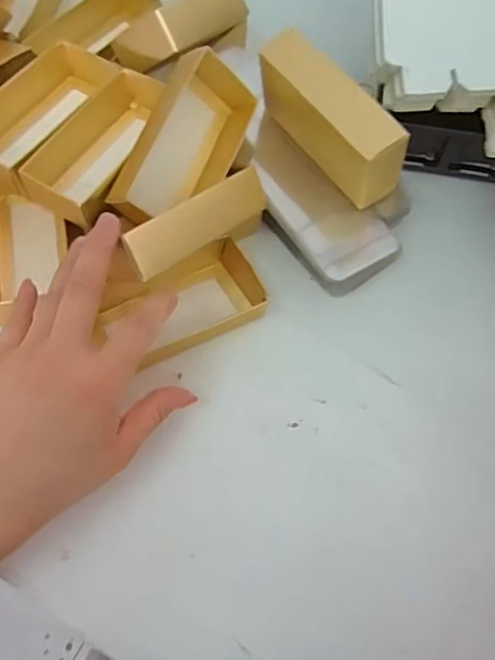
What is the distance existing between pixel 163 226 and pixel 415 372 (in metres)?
0.190

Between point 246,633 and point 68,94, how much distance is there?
0.395m

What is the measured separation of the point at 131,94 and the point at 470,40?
0.236 meters

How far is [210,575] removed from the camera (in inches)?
12.44

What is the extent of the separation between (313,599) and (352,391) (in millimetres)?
127

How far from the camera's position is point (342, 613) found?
31.3 centimetres

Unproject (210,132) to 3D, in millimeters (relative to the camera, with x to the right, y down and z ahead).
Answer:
(-27, -140, 395)

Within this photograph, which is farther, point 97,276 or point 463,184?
point 463,184

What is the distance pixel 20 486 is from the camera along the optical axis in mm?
274

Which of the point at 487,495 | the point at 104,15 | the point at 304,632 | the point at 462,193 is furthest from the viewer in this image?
the point at 104,15

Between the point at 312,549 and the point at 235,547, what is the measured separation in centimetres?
4.4

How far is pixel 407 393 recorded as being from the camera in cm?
36.9

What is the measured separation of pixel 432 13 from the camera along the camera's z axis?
1.241ft

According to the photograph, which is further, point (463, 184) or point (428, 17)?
point (463, 184)

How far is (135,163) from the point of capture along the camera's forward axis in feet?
1.181

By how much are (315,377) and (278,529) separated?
0.099m

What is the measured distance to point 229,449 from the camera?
0.345 m

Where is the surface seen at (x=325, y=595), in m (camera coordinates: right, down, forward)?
(0.044, 0.149, 0.316)

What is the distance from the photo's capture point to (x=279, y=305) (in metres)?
0.396

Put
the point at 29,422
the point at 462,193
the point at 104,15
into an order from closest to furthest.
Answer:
1. the point at 29,422
2. the point at 462,193
3. the point at 104,15

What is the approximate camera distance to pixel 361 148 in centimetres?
33.6

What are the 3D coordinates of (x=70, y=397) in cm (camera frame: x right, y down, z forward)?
(-8.7, 3.3, 27.5)

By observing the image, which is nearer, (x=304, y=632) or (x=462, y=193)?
(x=304, y=632)
